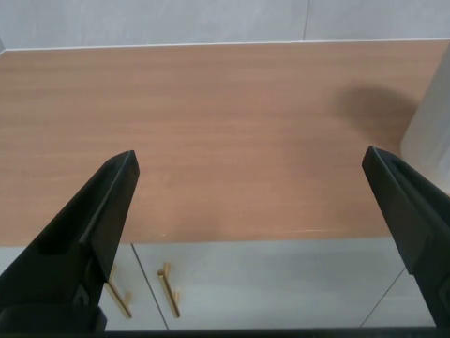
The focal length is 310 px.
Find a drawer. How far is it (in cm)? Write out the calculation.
Pixel: (293, 284)
Endpoints: (151, 288), (392, 281)
Size in pixels = √((392 − 151)² + (288 − 281)²) = 241 px
Physical size ≈ 37.2 cm
Depth = focal length × physical size ÷ size in pixels = 310 × 37.2 ÷ 241 = 47.9 cm
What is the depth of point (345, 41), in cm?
78.4
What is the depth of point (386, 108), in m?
0.54
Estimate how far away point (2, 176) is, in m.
0.43
